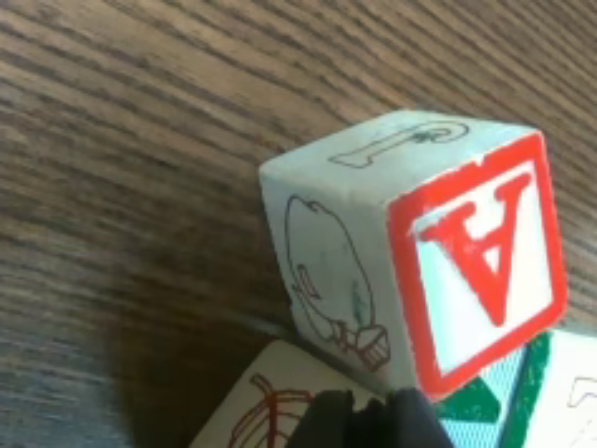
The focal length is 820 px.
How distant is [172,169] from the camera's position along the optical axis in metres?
0.114

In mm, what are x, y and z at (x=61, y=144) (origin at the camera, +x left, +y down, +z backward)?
(29, -10, -105)

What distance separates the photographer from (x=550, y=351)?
0.120m

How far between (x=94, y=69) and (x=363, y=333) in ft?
0.162

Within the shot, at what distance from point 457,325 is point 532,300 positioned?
15 millimetres

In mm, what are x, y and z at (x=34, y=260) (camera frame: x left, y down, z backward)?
(33, 4, -107)

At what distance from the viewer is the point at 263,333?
0.128 m

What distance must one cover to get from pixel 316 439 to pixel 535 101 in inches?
3.64

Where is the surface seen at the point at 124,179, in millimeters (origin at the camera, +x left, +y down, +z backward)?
(23, -6, -111)

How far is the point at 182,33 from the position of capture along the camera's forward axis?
0.363 ft

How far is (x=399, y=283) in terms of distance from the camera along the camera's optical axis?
10.0cm

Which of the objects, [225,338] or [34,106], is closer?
[34,106]

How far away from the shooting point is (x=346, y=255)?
108mm

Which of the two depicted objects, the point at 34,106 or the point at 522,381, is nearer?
the point at 34,106

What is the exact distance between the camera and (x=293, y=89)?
0.122 m

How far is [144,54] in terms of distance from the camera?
0.356ft

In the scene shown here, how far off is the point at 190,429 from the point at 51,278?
0.105 feet

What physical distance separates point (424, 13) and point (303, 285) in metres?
0.049

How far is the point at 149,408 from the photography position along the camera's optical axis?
0.120m

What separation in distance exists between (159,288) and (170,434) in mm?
22
